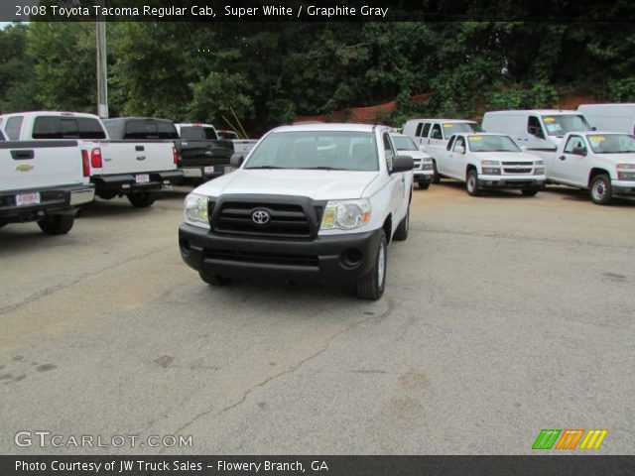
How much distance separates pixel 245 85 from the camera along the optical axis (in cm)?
2391

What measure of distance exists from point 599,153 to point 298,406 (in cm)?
1251

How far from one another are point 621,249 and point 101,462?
304 inches

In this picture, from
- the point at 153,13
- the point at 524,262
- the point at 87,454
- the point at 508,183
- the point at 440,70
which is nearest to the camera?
the point at 87,454

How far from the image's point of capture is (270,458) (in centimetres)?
280

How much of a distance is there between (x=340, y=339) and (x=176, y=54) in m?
21.7

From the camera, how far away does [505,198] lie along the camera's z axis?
45.7 feet

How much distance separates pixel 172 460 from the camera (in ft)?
9.18

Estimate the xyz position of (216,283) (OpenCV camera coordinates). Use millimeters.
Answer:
(-1090, 488, 5617)

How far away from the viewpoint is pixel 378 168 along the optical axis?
229 inches

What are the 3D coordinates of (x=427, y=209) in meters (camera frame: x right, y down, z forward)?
(2.51, -0.65, 11.88)

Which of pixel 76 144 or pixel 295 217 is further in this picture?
pixel 76 144

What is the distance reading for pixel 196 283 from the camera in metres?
5.88

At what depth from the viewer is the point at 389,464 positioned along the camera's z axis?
2.74 metres

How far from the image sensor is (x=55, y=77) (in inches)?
1471

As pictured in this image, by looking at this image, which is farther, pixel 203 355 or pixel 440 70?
pixel 440 70

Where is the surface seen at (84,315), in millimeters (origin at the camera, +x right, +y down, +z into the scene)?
(-2192, 734, 4891)

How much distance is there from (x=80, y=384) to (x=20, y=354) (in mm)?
830

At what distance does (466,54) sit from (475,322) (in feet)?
82.3

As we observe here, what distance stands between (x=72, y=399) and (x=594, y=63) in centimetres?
2703

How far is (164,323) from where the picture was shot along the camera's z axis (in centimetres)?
467

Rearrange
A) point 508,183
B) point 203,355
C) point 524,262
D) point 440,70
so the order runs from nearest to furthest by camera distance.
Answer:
1. point 203,355
2. point 524,262
3. point 508,183
4. point 440,70

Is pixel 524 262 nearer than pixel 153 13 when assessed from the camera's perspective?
Yes
